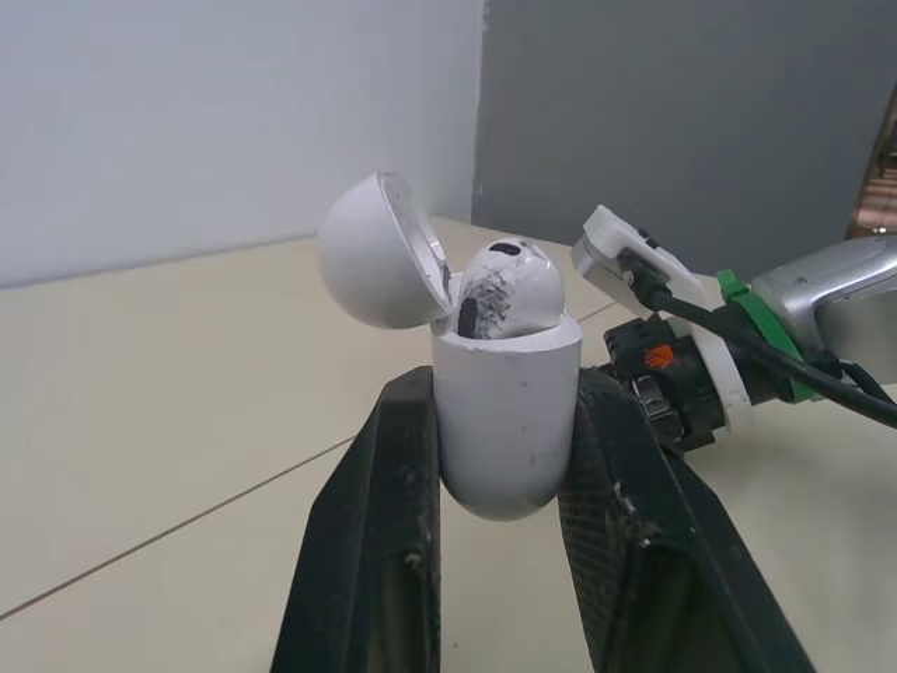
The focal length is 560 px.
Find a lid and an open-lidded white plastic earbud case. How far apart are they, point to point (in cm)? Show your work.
Lid: at (381, 258), depth ≈ 6.8 cm
Open-lidded white plastic earbud case: at (506, 391), depth ≈ 6.9 cm
Offset across the image ≈ 2.2 cm
Depth offset = 6.9 - 6.8 = 0.1 cm
Total distance = √(offset across the image² + depth offset²) = √(2.2² + 0.1²) = 2.2 cm
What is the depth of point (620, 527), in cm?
6.1
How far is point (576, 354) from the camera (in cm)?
7.3
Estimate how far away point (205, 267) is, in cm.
56.1
